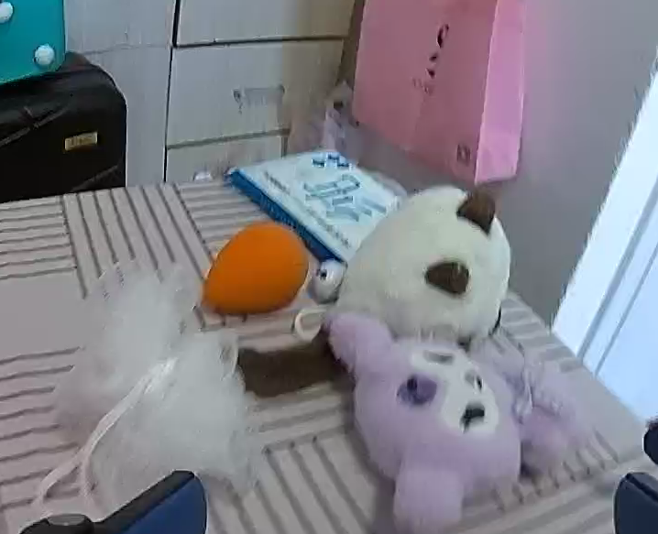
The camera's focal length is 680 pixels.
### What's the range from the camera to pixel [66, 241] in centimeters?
around 34.7 centimeters

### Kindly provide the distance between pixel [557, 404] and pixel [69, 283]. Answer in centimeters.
around 23.2 centimeters

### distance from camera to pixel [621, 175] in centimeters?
around 77.6 centimeters

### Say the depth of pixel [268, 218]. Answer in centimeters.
around 40.0 centimeters

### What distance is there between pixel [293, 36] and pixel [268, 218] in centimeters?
around 87.4 centimeters

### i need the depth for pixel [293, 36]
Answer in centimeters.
around 118.3 centimeters

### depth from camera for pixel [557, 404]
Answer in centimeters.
around 25.9 centimeters

